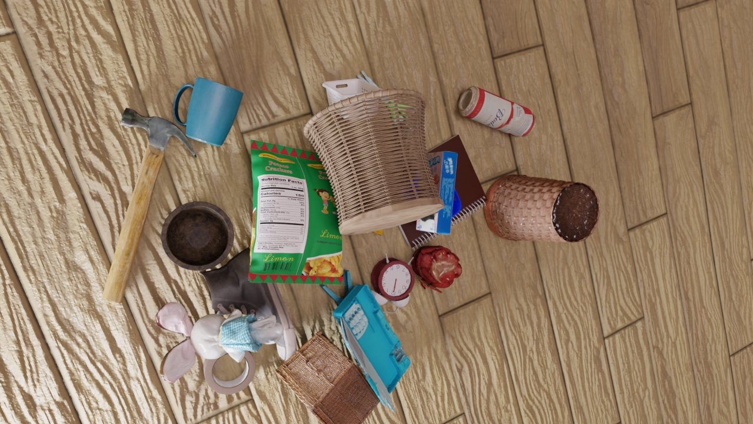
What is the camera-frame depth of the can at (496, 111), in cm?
116.6
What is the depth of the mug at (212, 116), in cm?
94.6
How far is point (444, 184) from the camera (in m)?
1.014
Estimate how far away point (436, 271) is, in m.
1.074
